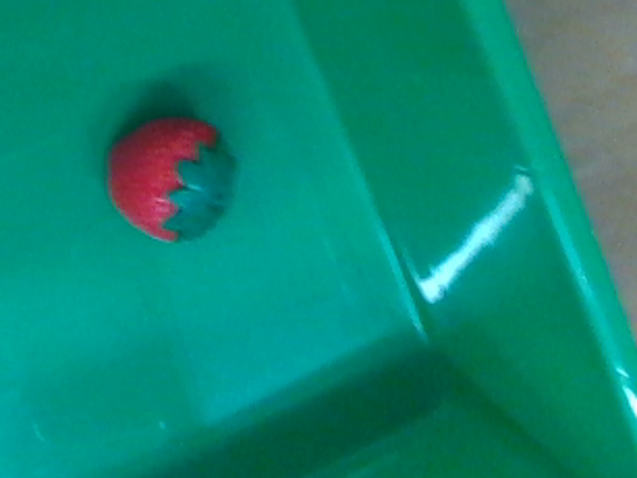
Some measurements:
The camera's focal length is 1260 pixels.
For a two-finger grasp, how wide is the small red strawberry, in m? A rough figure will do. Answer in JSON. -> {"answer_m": 0.03}
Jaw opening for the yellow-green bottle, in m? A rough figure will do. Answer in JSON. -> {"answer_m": null}
